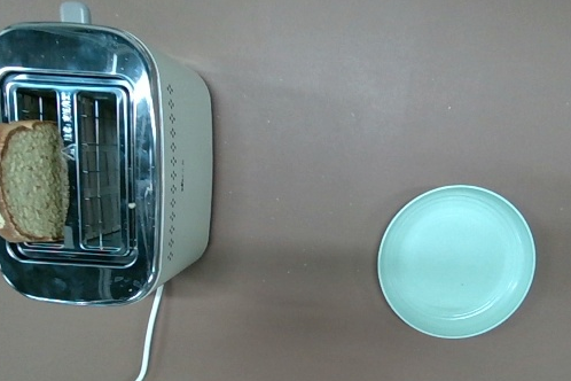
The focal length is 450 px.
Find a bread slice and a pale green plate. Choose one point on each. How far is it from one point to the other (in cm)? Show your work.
Bread slice: pixel (24, 176), depth ≈ 36.6 cm
Pale green plate: pixel (458, 249), depth ≈ 57.4 cm
Offset across the image ≈ 42.3 cm
Depth offset = 57.4 - 36.6 = 20.8 cm
Distance = √(offset across the image² + depth offset²) = √(42.3² + 20.8²) = 47.1 cm
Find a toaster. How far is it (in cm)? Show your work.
Position in the image: (131, 111)
Opposite edges: (97, 25), (97, 304)
Size in pixels = 304 - 25 = 279 px
True size ≈ 24.4 cm
Depth = focal length · true size / size in pixels = 450 · 24.4 / 279 = 39.4 cm
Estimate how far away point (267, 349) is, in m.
0.61
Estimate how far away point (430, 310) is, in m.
0.59
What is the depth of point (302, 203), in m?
0.57
